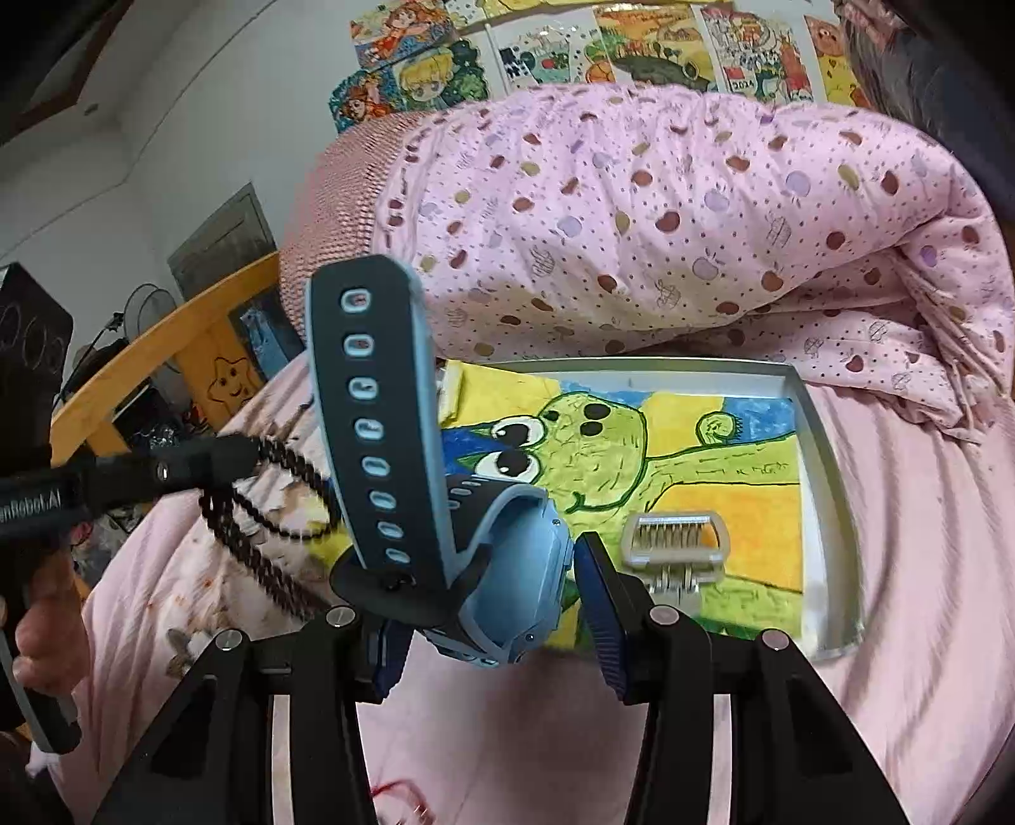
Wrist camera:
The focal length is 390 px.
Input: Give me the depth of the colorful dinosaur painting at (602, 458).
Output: 11.5in.
